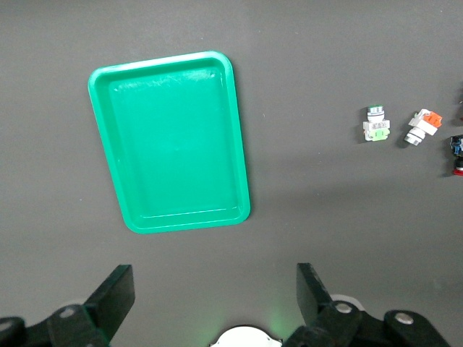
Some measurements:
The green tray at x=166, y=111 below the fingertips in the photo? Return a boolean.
False.
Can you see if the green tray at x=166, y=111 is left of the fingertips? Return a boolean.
True
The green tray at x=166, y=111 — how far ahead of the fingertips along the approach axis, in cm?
38.9 cm.
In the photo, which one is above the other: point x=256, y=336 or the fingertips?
The fingertips.
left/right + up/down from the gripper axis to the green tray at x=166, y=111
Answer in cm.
Left by 11.9 cm, then up by 15.4 cm.
